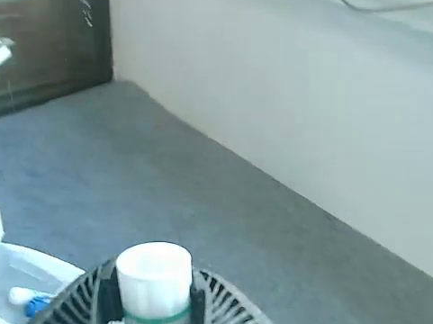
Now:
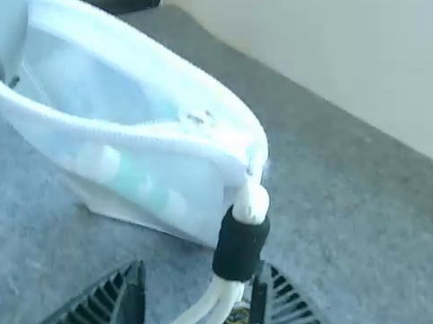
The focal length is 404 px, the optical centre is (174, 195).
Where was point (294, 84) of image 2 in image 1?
[233, 156]
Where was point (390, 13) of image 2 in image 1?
[299, 108]
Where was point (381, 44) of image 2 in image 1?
[295, 131]
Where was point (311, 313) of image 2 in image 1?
on the gripper
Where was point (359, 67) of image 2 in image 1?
[282, 148]
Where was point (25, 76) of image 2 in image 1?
[3, 274]
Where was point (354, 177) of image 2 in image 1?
[281, 250]
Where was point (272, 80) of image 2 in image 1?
[213, 154]
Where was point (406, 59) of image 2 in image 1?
[316, 145]
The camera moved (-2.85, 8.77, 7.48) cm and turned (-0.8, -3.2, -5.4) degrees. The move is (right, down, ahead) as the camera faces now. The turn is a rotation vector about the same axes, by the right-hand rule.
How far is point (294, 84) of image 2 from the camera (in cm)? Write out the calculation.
In image 1: (233, 156)
Lens distortion: small
With the camera's turn undone = (233, 156) rotated by (0.8, 3.2, 5.4) degrees = (260, 157)
Disparity in y = 157 − 84 = 73 px
Pixels from centre = 157 − 195 = -38 px
Depth = (focal length × move down − pixels from centre × move ahead) ÷ disparity = (404 × 8.77 − (-38) × 7.48) ÷ 73 = (3543.08 − (-284.24)) ÷ 73 = 3827.32 ÷ 73 = 52.4 cm
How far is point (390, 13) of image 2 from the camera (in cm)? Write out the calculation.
In image 1: (299, 108)
Lens distortion: small
With the camera's turn undone = (299, 108) rotated by (0.8, 3.2, 5.4) degrees = (333, 114)
Disparity in y = 114 − 13 = 101 px
Pixels from centre = 114 − 195 = -81 px
Depth = (focal length × move down − pixels from centre × move ahead) ÷ disparity = (404 × 8.77 − (-81) × 7.48) ÷ 101 = (3543.08 − (-605.88)) ÷ 101 = 4148.96 ÷ 101 = 41.1 cm
